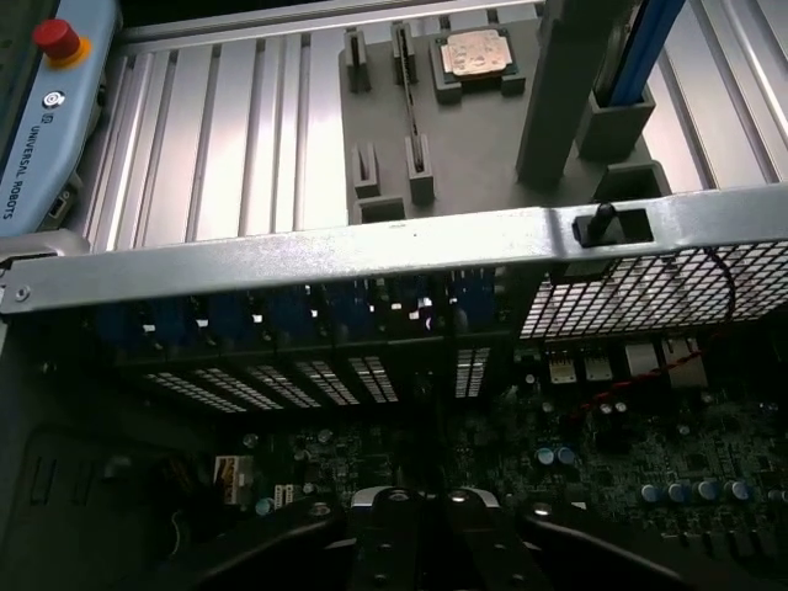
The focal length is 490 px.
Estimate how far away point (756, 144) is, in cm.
33.1
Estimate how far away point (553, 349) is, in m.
0.25
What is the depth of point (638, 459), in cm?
24.3
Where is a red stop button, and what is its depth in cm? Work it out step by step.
Pixel: (56, 37)
Opposite edges: (43, 52), (71, 27)
Size in pixels = √((71 − 43)² + (52 − 27)²) = 38 px
Actual size ≈ 2.7 cm
Distance from the camera = focal length × actual size / size in pixels = 490 × 2.7 / 38 = 34.8 cm
